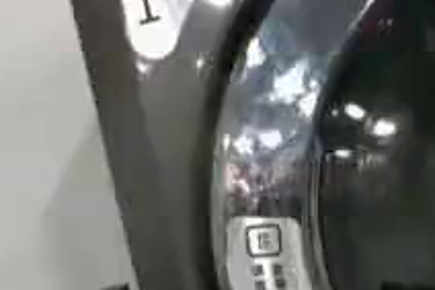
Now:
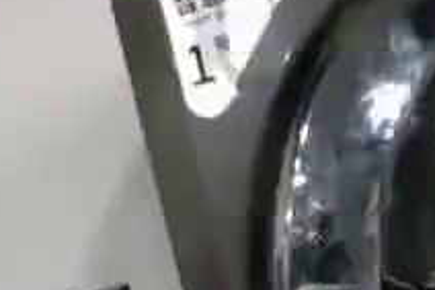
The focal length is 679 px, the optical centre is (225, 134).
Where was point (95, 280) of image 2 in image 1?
[53, 238]
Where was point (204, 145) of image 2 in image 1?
[148, 86]
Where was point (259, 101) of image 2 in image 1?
[204, 43]
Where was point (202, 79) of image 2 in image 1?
[147, 18]
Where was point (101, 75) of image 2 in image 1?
[61, 28]
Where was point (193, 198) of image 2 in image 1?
[137, 142]
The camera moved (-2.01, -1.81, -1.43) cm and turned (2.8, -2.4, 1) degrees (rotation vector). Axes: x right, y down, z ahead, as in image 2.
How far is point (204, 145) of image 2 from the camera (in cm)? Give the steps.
Same point in image 1: (148, 86)
Lens distortion: small
Without the rotation = (148, 86) rotated by (-2.8, 2.4, -1) degrees = (176, 120)
Disparity in x = 176 − 204 = -28 px
Pixels from centre = 176 − 225 = -49 px
Depth = (focal length × move right − pixels from centre × move ahead) ÷ disparity = (679 × (-2.01) − (-49) × (-1.43)) ÷ (-28) = (-1364.79 − 70.07) ÷ (-28) = -1434.86 ÷ (-28) = 51.2 cm
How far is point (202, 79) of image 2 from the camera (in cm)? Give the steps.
Same point in image 1: (147, 18)
Lens distortion: small
Without the rotation = (147, 18) rotated by (-2.8, 2.4, -1) degrees = (174, 53)
Disparity in x = 174 − 202 = -28 px
Pixels from centre = 174 − 225 = -51 px
Depth = (focal length × move right − pixels from centre × move ahead) ÷ disparity = (679 × (-2.01) − (-51) × (-1.43)) ÷ (-28) = (-1364.79 − 72.93) ÷ (-28) = -1437.72 ÷ (-28) = 51.3 cm
